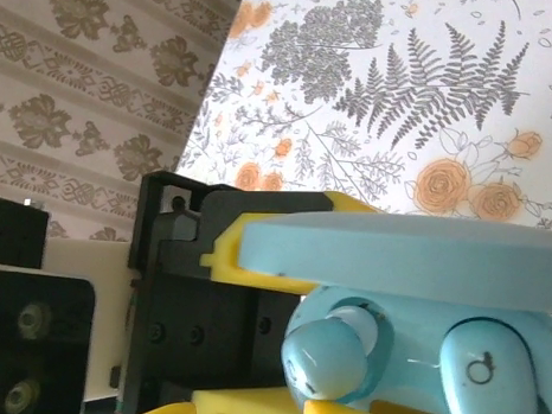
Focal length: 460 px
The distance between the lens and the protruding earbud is 3 inches.
